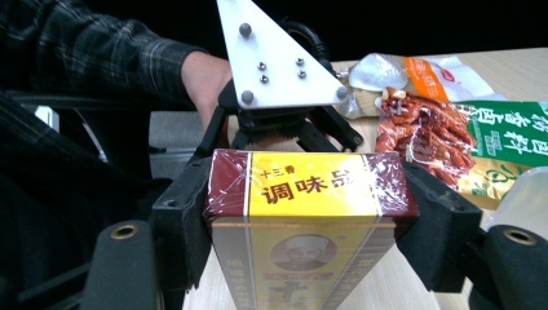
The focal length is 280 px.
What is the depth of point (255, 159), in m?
0.083
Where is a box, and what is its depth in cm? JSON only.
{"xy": [310, 212], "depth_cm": 7.2}
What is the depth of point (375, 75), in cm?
39.9
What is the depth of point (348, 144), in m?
0.218
